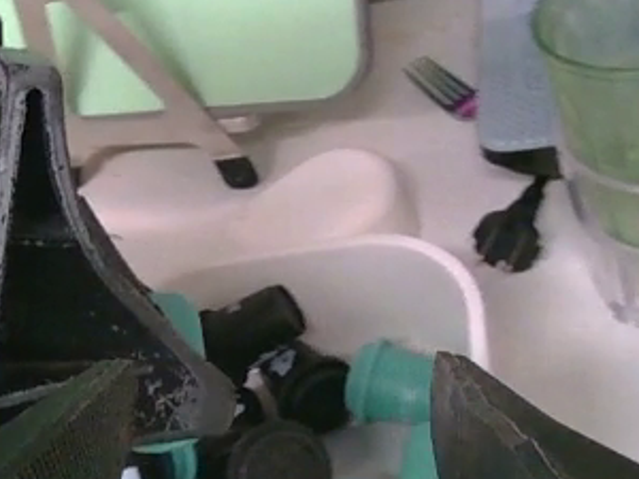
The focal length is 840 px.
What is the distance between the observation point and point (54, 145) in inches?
6.76

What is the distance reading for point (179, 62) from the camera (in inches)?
18.23

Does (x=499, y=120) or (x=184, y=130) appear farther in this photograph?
(x=184, y=130)

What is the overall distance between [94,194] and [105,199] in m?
0.012

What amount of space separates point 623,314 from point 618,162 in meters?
0.090

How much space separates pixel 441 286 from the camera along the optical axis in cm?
31.9

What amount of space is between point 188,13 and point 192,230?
11.9 centimetres

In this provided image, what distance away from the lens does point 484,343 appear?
0.925ft

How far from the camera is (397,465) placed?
0.330m

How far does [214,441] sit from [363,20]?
21.9cm

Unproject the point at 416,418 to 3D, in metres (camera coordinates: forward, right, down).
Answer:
(0.318, 0.037, 0.068)

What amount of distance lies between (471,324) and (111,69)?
0.288m

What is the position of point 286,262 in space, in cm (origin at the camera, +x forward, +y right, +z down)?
(34.6, -1.4, 1.0)

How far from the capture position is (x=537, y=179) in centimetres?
40.9

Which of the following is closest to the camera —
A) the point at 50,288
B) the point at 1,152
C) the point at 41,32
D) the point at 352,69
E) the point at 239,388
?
the point at 1,152

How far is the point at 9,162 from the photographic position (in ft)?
0.530

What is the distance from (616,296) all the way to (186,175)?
0.274 meters

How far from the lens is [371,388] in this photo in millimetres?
324

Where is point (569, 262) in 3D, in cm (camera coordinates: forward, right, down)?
(37.8, 11.1, 1.1)

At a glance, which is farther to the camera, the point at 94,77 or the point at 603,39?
the point at 94,77

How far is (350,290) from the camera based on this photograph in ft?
1.142

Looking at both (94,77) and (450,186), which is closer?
(450,186)

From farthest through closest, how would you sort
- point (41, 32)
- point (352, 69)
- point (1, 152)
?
point (41, 32) > point (352, 69) > point (1, 152)
